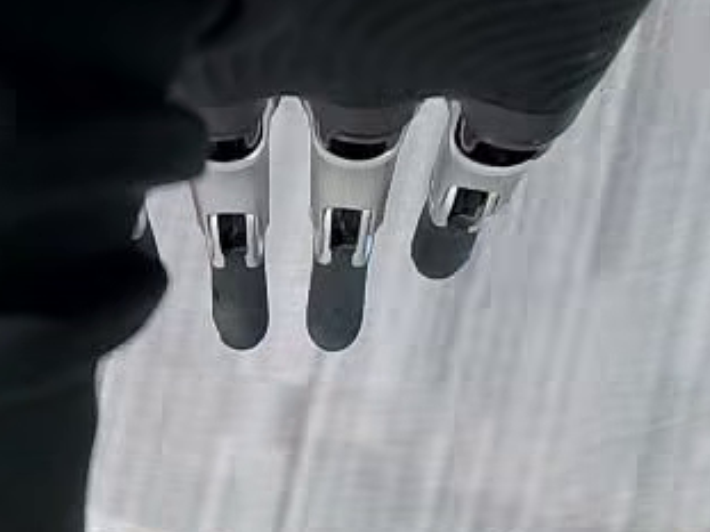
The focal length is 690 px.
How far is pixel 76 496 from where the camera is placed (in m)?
0.065

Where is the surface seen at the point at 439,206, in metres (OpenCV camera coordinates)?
(0.019, -0.013, 0.161)

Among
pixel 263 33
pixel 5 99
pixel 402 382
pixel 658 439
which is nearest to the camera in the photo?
pixel 5 99

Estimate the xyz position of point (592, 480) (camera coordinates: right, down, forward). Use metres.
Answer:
(0.179, 0.163, 0.520)

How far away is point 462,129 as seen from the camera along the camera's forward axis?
0.127 m

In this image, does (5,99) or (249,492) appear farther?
(249,492)

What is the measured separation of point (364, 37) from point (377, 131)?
0.045 metres

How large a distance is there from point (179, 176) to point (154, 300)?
12 mm

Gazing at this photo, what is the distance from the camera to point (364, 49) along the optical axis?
0.265ft

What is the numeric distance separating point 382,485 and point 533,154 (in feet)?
1.611

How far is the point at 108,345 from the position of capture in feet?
0.204

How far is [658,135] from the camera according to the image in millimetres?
576

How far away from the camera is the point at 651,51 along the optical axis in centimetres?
59.8

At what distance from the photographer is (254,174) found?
0.137 meters

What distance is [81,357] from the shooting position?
59mm

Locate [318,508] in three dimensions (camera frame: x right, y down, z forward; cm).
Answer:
(-3.2, 21.7, 59.3)

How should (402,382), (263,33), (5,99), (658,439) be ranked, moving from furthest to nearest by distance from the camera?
(402,382) > (658,439) > (263,33) > (5,99)

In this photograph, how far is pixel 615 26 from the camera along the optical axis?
88 mm

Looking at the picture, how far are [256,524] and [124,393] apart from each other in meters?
0.213

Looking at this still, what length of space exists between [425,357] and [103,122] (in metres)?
0.556

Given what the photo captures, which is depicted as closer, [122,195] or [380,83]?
[122,195]

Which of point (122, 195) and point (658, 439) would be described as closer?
point (122, 195)
